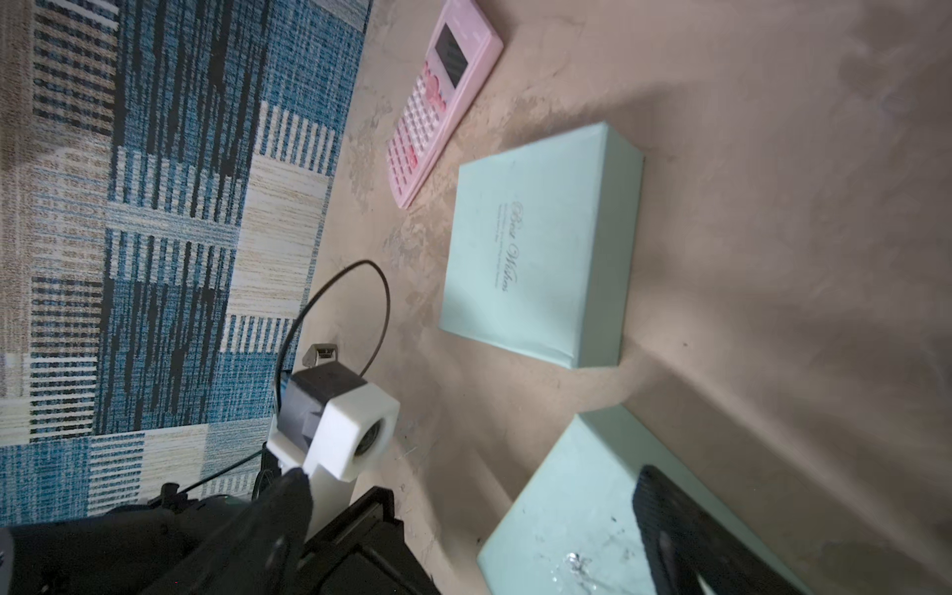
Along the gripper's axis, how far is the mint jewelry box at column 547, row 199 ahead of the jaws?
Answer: Roughly 87 millimetres
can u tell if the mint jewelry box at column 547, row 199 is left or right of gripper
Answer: Right
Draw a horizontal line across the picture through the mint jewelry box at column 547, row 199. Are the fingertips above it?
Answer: No
